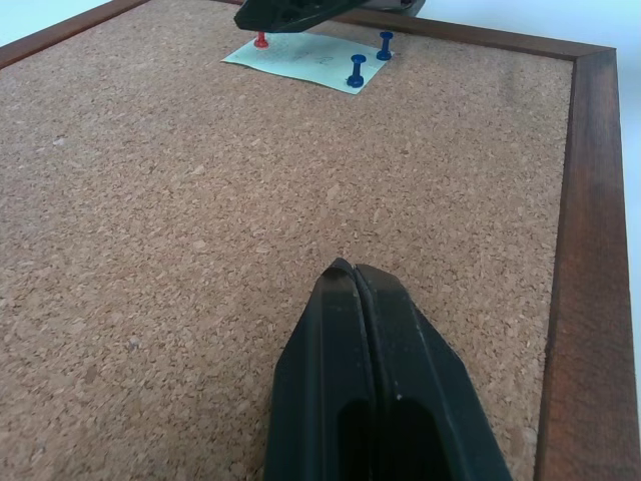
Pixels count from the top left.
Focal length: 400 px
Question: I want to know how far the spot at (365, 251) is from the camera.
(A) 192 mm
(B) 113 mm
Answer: B

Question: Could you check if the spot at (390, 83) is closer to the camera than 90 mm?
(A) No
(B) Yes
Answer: A

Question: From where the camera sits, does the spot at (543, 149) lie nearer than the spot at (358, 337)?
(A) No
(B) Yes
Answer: A

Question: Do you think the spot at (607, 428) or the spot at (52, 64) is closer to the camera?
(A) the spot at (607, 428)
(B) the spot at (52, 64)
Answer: A

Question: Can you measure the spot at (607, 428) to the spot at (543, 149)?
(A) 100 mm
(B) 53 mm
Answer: A

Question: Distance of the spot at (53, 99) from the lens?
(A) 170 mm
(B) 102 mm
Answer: A

